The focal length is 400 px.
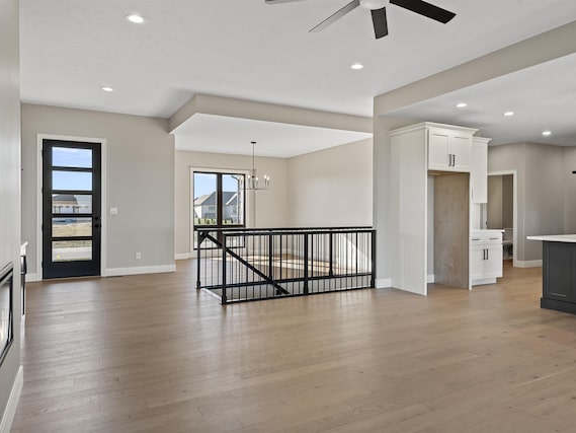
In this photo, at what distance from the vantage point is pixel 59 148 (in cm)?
714

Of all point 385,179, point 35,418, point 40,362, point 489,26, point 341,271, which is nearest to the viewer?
point 35,418

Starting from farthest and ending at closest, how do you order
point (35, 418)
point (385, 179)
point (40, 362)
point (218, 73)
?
1. point (385, 179)
2. point (218, 73)
3. point (40, 362)
4. point (35, 418)

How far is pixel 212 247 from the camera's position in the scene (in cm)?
1079

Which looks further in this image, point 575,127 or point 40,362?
point 575,127

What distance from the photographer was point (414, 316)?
4463 millimetres

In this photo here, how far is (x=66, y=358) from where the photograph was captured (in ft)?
10.7

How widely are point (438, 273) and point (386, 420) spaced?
4852 mm

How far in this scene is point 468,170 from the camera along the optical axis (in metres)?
6.01

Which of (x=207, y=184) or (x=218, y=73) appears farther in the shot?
(x=207, y=184)

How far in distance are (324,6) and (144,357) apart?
3334mm

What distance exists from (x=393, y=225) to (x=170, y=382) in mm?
4354

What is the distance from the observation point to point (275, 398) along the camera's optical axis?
2.53 metres

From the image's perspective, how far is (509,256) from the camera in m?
10.1

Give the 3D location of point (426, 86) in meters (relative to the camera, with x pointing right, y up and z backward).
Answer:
(1.84, 1.72, -5.24)

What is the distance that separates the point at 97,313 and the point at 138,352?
1585 mm

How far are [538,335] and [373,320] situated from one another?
1.58 meters

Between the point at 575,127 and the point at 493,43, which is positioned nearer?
the point at 493,43

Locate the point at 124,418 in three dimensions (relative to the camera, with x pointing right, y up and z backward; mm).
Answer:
(-938, -1154, -2309)

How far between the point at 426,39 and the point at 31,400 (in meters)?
4.52

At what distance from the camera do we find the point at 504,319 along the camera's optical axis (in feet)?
14.2

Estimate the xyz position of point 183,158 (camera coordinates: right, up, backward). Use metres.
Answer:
(-2.74, 1.52, -10.58)

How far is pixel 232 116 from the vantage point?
21.0 feet
